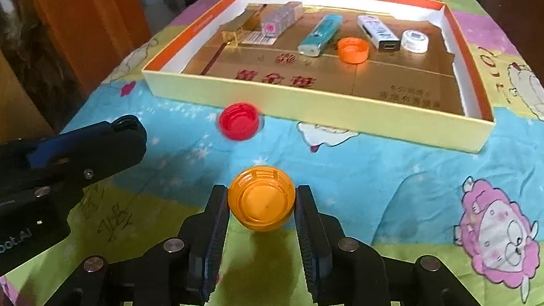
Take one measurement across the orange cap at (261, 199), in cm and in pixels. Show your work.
Actual size: about 3.0 cm
Opposite edges: (261, 166), (261, 231)
Size in pixels = 231 - 166 = 65 px
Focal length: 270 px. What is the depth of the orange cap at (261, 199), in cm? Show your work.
Distance from the camera = focal length * actual size / size in pixels = 270 * 3.0 / 65 = 12.5 cm
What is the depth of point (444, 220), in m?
0.132
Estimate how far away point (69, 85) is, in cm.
26.8
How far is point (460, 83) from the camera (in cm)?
20.7
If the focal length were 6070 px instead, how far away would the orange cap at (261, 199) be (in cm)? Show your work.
Distance from the camera = focal length * actual size / size in pixels = 6070 * 3.0 / 65 = 280.2 cm
